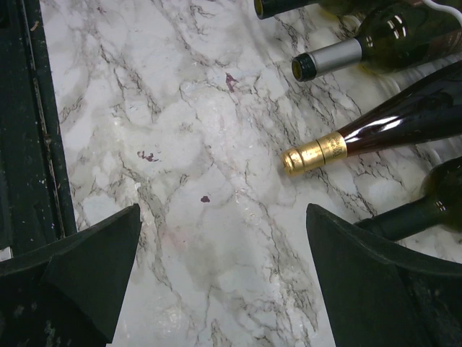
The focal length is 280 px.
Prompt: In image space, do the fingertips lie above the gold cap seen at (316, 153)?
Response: No.

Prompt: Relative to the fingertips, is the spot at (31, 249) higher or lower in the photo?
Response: Lower.

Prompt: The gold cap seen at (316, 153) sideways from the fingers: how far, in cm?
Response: Right 9.0 cm.

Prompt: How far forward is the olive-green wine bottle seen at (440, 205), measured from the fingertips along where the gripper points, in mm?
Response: 59 mm.

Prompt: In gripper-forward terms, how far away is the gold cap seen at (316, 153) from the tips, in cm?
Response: 11.9 cm.

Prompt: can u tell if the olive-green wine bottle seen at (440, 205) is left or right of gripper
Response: Right.

